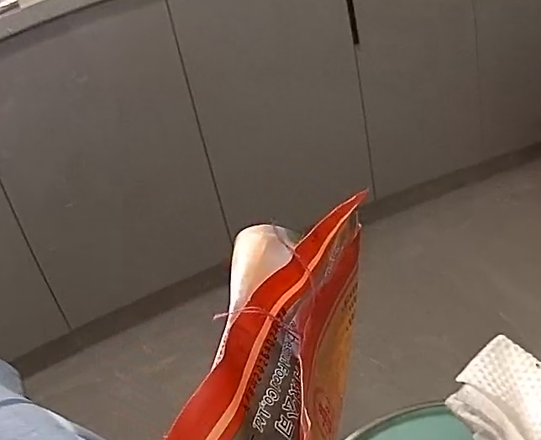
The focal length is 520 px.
distance from camera to the spot at pixel (187, 188)	1.136 m
distance camera to the spot at pixel (424, 88)	1.307 m
more distant of the spot at pixel (103, 115) / the spot at pixel (265, 257)	the spot at pixel (103, 115)
camera depth of the spot at pixel (261, 266)	0.175 m
distance camera to the spot at pixel (233, 104)	1.112 m
distance camera to the spot at pixel (22, 156)	0.954 m
distance between the spot at pixel (233, 104) and the spot at pixel (261, 266)	0.978 m
